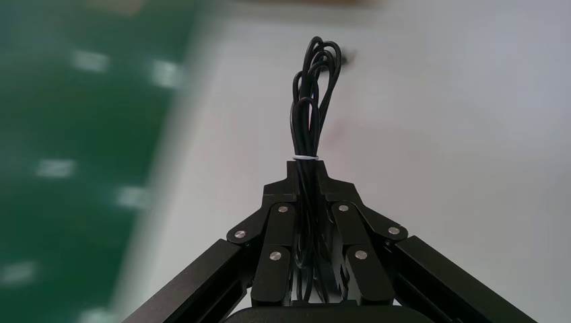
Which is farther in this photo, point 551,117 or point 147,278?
point 147,278

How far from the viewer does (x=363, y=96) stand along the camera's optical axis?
1.044 feet

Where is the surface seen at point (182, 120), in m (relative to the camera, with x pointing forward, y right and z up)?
(0.384, -0.136, 0.058)

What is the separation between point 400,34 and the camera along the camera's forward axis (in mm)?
312

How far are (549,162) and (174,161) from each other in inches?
15.26

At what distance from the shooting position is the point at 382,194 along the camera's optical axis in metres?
0.287

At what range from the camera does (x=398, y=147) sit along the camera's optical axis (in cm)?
29.0

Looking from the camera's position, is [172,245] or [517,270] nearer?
[517,270]

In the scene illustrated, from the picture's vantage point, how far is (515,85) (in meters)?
0.254

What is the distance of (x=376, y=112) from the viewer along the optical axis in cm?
30.8

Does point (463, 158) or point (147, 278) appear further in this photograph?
point (147, 278)

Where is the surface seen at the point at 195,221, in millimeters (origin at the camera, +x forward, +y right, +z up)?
(351, -109, -67)

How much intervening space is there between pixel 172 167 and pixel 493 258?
1.173 feet

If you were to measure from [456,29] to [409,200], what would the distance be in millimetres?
179

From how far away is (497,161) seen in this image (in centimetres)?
24.9

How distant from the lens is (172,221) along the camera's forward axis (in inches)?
14.38

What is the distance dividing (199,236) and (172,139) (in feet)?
0.439

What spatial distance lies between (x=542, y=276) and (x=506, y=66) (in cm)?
17.8

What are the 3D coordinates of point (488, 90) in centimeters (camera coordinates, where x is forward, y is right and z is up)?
(26.3, 18.3, 6.8)

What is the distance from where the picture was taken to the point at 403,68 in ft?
1.000

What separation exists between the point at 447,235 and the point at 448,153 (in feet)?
0.241
